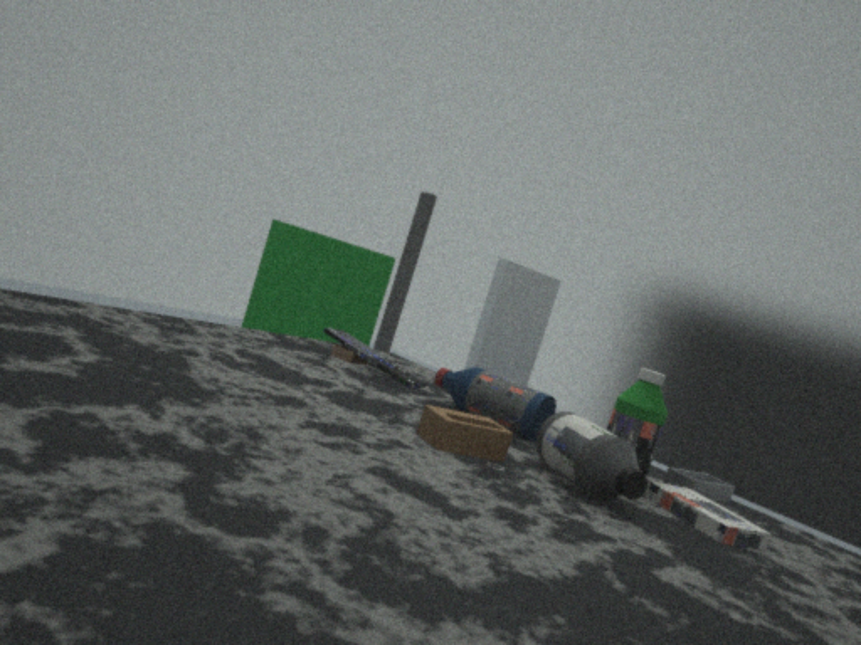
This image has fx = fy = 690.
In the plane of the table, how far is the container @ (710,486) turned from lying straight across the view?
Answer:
31 degrees
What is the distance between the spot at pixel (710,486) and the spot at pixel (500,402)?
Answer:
30.0 centimeters
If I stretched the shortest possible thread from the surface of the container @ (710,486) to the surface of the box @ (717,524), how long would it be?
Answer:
5.7 centimeters
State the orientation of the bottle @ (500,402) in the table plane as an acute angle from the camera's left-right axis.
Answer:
36 degrees
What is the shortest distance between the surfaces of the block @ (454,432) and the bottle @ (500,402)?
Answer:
11.0 centimeters
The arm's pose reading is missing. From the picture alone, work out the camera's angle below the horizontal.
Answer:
4 degrees
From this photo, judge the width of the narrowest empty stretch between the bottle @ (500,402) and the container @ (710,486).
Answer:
16.6 centimeters
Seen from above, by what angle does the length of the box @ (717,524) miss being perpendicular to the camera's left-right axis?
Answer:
25 degrees
